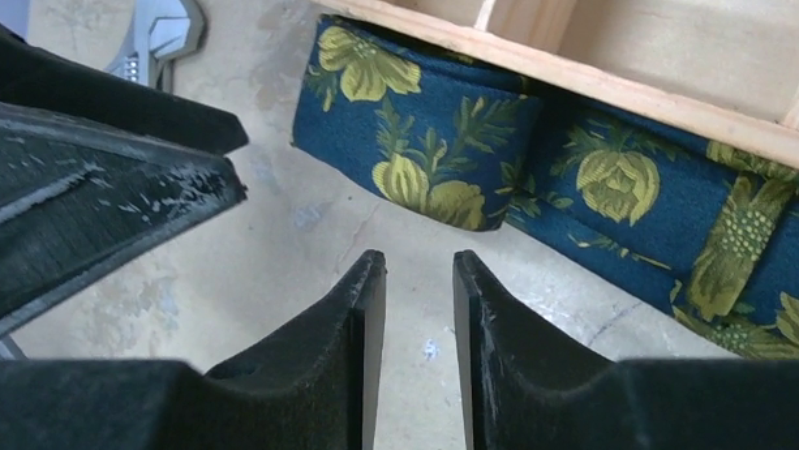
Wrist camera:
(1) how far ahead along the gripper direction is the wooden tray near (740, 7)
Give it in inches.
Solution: 2.4 inches.
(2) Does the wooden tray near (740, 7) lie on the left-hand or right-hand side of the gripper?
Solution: Right.
